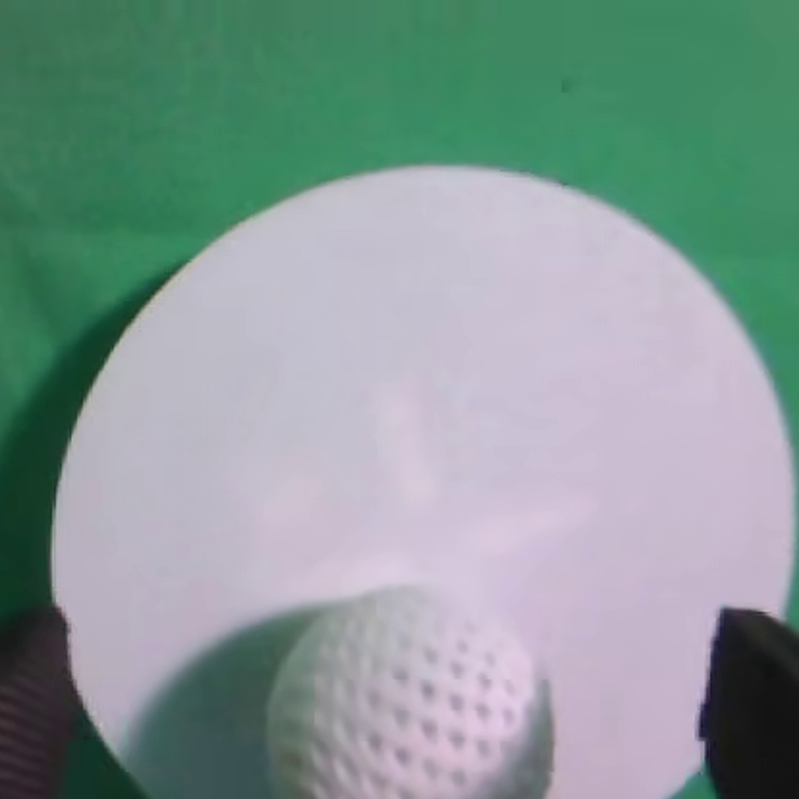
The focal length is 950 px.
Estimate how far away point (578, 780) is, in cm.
16.2
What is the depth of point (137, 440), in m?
0.154
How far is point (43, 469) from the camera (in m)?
0.170
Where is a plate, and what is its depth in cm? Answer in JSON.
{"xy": [425, 386], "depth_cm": 15.4}
